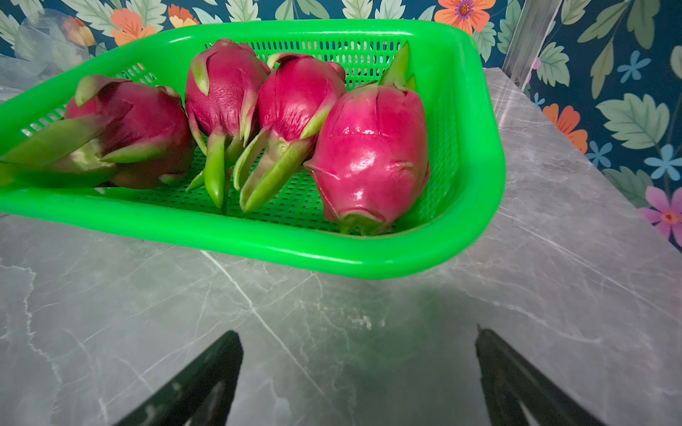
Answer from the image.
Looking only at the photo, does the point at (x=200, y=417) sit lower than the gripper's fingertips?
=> yes
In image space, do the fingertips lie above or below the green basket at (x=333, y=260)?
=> below
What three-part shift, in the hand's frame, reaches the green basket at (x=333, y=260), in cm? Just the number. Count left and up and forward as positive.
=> (+0.7, +2.8, +1.5)
